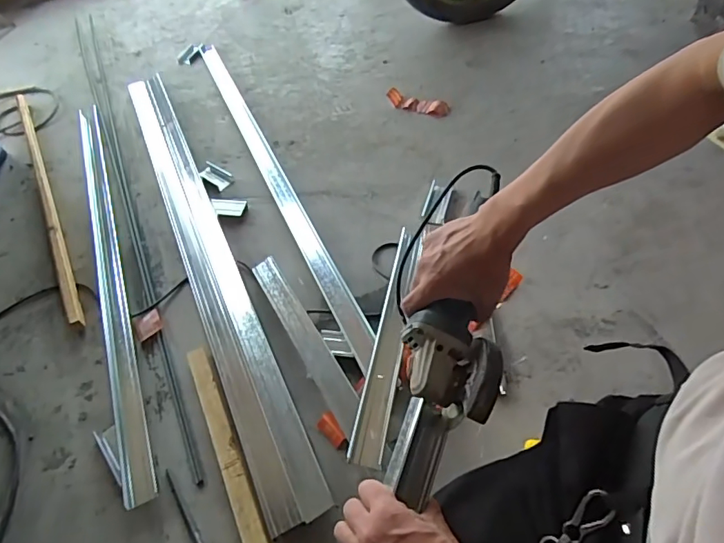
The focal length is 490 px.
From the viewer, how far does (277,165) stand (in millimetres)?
1189

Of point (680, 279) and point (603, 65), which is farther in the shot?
point (603, 65)

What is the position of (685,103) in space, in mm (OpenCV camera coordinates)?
(272, -144, 418)

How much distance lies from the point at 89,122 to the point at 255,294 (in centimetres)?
81.8

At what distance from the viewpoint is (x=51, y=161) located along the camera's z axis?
1263mm

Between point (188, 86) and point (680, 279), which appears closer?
point (680, 279)

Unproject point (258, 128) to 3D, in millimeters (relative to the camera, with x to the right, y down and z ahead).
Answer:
(-275, -381, 1272)

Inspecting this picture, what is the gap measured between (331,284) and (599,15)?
1262mm

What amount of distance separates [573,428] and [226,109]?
4.020 ft

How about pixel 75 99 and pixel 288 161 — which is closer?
pixel 288 161

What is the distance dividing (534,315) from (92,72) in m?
1.544

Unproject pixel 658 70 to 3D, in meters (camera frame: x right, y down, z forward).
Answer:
(0.264, -0.180, 0.438)

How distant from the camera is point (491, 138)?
1200 mm

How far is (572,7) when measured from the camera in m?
1.535

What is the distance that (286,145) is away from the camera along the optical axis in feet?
4.091

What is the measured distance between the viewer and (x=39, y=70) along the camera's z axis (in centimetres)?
158.5

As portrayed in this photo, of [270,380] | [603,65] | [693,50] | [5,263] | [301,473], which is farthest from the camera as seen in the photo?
[603,65]

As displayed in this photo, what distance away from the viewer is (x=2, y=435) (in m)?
0.820

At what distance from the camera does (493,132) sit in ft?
3.971

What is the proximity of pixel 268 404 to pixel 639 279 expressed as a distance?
2.270 ft

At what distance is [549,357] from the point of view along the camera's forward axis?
32.97 inches

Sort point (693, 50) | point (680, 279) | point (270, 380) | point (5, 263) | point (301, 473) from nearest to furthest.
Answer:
1. point (693, 50)
2. point (301, 473)
3. point (270, 380)
4. point (680, 279)
5. point (5, 263)

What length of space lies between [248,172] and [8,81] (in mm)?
1030
